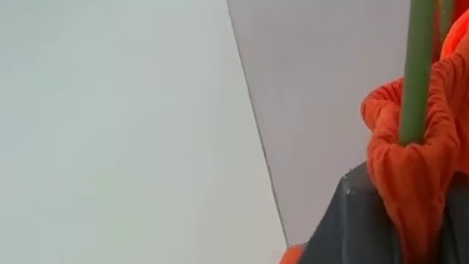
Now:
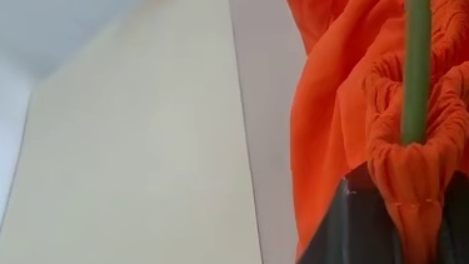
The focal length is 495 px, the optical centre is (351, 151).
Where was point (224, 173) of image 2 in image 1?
[203, 41]
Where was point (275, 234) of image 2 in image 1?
[265, 101]
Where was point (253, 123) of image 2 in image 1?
out of view
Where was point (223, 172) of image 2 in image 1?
[201, 40]
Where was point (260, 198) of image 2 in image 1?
[245, 66]
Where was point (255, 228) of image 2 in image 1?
[244, 95]
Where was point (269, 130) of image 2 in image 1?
out of view
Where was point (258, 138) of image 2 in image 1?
[236, 5]
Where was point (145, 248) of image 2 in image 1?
[128, 117]
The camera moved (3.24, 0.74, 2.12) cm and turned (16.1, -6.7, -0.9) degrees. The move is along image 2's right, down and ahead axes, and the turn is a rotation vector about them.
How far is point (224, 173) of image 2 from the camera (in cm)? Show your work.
In image 1: (203, 41)
Lens distortion: small
Corrected for the turn = (203, 41) rotated by (-16.1, 6.7, 0.9) degrees = (268, 181)
Shift in x = 268 - 224 = 44 px
Pixels from centre = 268 - 351 = -83 px
Depth = (focal length * move right - pixels from centre * move ahead) / shift = (495 * 3.24 - (-83) * 2.12) / 44 = (1603.8 - (-175.96)) / 44 = 1779.76 / 44 = 40.4 cm
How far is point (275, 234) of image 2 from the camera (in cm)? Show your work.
In image 1: (265, 101)
Lens distortion: small
Corrected for the turn = (265, 101) rotated by (-16.1, 6.7, 0.9) degrees = (323, 240)
Shift in x = 323 - 275 = 48 px
Pixels from centre = 323 - 351 = -28 px
Depth = (focal length * move right - pixels from centre * move ahead) / shift = (495 * 3.24 - (-28) * 2.12) / 48 = (1603.8 - (-59.36)) / 48 = 1663.16 / 48 = 34.6 cm
